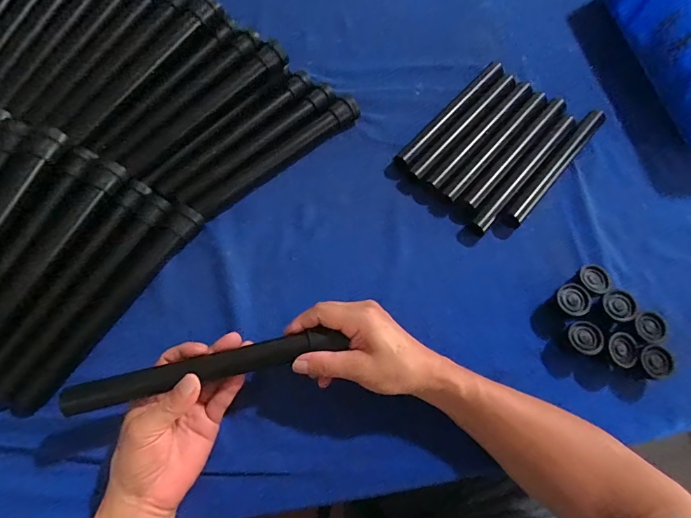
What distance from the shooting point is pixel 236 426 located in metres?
0.40

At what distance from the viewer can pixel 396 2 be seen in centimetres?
61.0

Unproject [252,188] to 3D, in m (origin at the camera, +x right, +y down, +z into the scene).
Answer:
(-0.115, -0.087, 0.487)

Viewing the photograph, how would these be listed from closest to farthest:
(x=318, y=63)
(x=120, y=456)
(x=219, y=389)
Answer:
(x=120, y=456) → (x=219, y=389) → (x=318, y=63)

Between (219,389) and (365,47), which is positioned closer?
(219,389)

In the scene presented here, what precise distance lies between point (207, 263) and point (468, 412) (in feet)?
1.04

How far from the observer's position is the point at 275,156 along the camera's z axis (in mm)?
500

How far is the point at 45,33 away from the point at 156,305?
14.52 inches

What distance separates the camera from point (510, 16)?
0.59 metres

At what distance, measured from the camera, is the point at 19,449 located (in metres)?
0.38

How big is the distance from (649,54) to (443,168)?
1.156 feet

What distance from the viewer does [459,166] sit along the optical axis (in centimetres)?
48.8

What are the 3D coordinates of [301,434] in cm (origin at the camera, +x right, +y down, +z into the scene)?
(-4.5, 17.8, 40.1)

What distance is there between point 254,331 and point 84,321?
180mm

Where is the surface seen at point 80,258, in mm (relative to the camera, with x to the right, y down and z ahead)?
(-286, -1, 431)

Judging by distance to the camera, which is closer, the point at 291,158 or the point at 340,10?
the point at 291,158

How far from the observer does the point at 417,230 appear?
479 mm

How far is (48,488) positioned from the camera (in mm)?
375

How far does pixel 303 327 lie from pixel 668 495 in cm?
33.1

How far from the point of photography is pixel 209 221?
46.7 centimetres

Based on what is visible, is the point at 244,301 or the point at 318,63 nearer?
the point at 244,301

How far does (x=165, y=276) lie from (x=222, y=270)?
0.07 m

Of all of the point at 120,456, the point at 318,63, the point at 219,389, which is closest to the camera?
the point at 120,456
